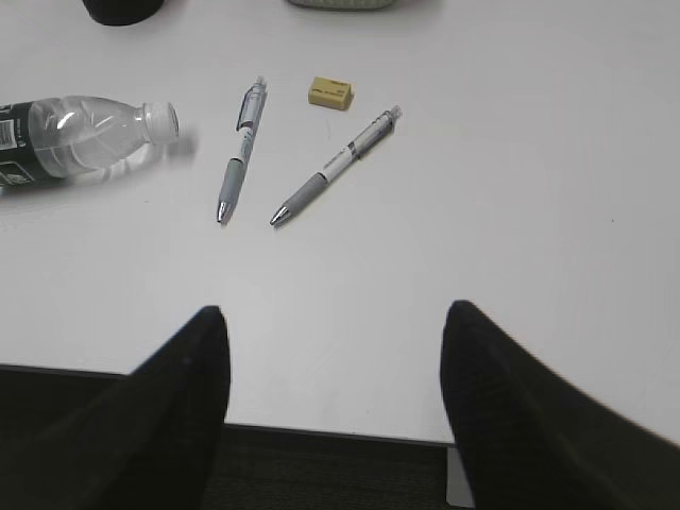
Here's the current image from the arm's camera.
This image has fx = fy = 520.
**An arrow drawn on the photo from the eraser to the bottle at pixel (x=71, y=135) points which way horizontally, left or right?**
left

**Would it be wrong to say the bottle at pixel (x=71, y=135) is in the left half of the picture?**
no

